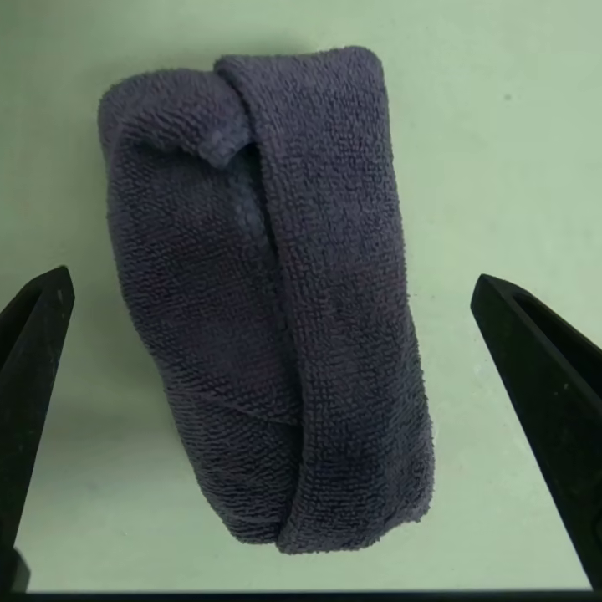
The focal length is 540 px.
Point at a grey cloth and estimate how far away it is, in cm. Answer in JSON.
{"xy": [253, 211], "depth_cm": 10.7}
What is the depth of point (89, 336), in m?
0.16
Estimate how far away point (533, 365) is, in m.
0.10
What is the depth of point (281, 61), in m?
0.11
